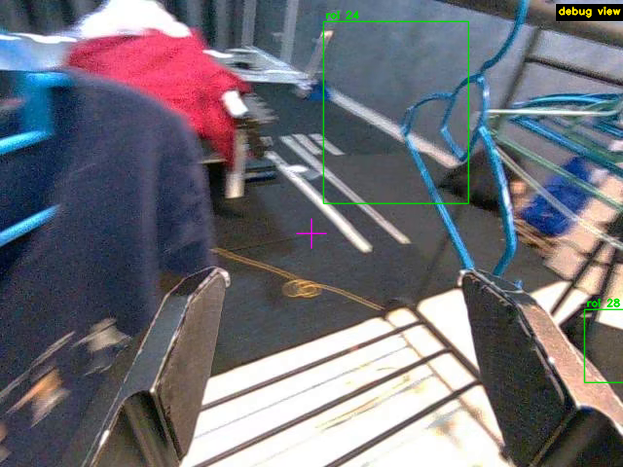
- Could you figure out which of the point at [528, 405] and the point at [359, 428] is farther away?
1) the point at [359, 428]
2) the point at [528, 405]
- 1
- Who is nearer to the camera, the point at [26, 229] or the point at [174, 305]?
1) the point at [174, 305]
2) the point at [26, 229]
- 1
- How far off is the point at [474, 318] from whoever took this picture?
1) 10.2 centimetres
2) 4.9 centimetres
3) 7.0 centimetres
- 1
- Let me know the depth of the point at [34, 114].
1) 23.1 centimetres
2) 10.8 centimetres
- 1
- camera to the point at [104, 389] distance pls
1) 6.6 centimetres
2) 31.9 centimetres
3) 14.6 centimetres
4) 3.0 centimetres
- 1
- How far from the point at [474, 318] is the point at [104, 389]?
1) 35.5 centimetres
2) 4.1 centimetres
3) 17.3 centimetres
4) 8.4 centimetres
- 4
